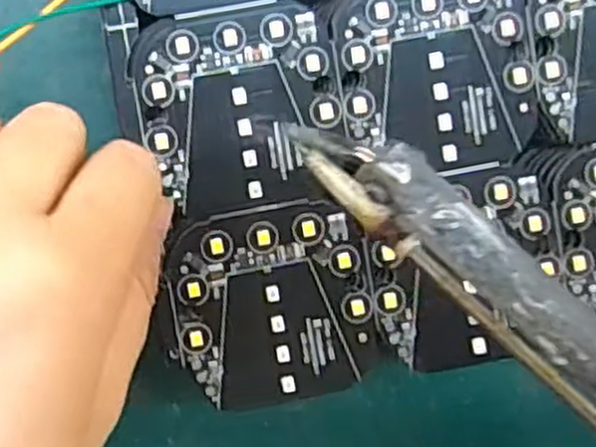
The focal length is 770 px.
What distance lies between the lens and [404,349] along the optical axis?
0.750 ft

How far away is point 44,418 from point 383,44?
0.129m

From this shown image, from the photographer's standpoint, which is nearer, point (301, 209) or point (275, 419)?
point (301, 209)

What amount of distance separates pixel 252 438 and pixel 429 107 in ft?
0.395

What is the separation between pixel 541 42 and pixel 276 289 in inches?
3.88

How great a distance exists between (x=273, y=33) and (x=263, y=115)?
0.022 metres

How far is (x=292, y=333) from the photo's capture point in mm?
219

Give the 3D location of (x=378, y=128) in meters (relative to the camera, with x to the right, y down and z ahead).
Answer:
(0.021, -0.026, 0.215)

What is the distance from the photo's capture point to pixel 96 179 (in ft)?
0.521

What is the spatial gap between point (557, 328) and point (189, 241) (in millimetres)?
89

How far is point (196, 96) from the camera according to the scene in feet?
0.658

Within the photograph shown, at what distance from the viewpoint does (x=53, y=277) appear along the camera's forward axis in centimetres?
14.1

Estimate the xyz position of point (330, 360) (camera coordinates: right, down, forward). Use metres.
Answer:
(0.008, 0.037, 0.223)

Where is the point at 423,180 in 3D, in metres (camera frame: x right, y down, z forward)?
(0.025, -0.009, 0.168)

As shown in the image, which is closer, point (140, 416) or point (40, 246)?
point (40, 246)

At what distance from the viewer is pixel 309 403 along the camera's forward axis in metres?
0.264

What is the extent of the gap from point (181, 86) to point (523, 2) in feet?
0.314

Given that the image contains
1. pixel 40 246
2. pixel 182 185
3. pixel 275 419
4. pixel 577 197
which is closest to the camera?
pixel 40 246

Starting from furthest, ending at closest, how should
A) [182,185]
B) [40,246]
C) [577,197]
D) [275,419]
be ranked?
1. [275,419]
2. [577,197]
3. [182,185]
4. [40,246]

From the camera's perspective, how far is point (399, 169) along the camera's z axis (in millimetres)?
168

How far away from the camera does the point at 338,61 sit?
20.8 cm

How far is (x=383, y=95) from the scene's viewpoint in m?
0.213
